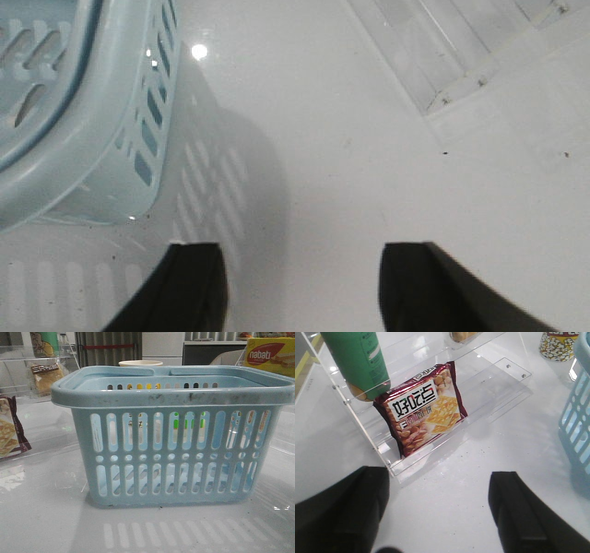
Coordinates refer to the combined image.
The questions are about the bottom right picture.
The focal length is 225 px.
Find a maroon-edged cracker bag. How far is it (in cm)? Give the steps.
Pixel: (422, 408)
Edges: (389, 428), (458, 390)
Span in pixels = sqrt((458 - 389)^2 + (428 - 390)^2) = 79 px
Physical span ≈ 13.9 cm
Distance = focal length * physical span / span in pixels = 225 * 13.9 / 79 = 39.6 cm
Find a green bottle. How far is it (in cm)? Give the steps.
Pixel: (357, 362)
Edges: (339, 369), (381, 349)
Span in pixels = sqrt((381 - 339)^2 + (369 - 349)^2) = 47 px
Physical span ≈ 6.6 cm
Distance = focal length * physical span / span in pixels = 225 * 6.6 / 47 = 31.6 cm
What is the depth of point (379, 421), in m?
0.47
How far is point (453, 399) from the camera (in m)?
0.40
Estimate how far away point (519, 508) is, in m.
0.08
